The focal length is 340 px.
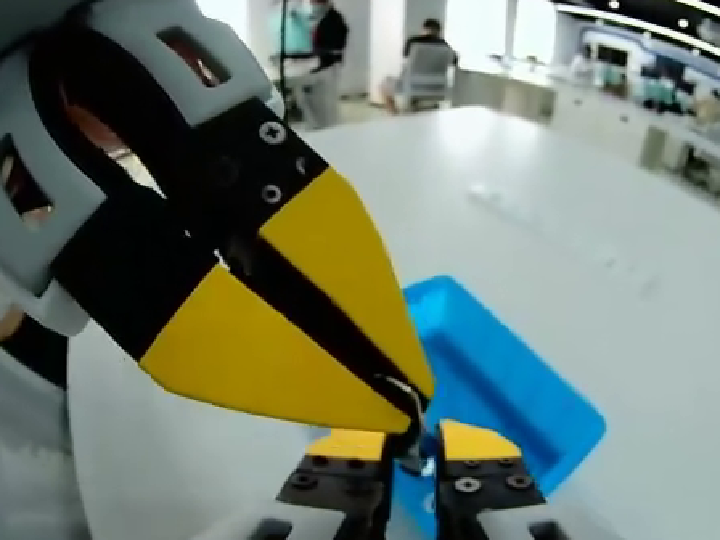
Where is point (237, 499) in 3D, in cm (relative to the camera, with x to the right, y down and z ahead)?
(-9.2, 15.8, 18.6)

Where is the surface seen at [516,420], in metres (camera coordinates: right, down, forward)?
(0.115, 0.118, 0.221)

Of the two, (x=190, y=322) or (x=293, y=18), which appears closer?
(x=190, y=322)

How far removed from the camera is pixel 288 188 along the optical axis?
0.074m

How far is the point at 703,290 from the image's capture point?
297 mm

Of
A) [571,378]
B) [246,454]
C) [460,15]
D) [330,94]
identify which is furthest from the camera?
[460,15]

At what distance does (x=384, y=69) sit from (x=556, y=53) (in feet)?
10.640

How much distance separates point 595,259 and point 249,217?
444mm

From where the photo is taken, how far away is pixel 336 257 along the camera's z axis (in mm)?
75

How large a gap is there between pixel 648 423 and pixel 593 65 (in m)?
4.686

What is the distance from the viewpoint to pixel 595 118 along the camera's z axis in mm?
1780

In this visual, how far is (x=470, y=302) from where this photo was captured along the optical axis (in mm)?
259

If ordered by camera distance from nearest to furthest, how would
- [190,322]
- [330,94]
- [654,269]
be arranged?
1. [190,322]
2. [654,269]
3. [330,94]

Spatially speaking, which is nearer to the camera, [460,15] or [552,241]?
[552,241]

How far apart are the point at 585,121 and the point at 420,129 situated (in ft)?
6.292

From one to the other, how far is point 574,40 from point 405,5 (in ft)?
10.817

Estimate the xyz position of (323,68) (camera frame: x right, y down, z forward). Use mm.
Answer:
(-274, -1271, 1887)

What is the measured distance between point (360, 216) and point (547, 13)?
5961 millimetres

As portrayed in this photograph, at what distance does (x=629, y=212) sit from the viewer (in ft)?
1.511

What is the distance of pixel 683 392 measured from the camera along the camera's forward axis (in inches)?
7.82

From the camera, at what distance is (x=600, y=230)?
41.8cm

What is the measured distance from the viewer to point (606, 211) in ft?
1.530

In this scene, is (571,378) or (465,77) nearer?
(571,378)
